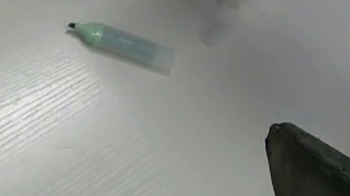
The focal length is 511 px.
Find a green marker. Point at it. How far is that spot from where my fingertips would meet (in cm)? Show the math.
Where the fingertips would meet: pixel (128, 132), depth ≈ 14.9 cm
Green marker: pixel (125, 46), depth ≈ 46.9 cm
Forward = object depth − fingertip depth = 46.9 − 14.9 = 32.0 cm
Right of the fingertips ≈ -1.5 cm
Down from the fingertips ≈ -4.5 cm
Total distance = √(forward² + right² + down²) = √(32.0² + (-1.5)² + (-4.5)²) = 32.3 cm
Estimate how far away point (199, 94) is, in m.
0.488
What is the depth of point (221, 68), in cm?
51.3
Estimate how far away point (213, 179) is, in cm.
45.0
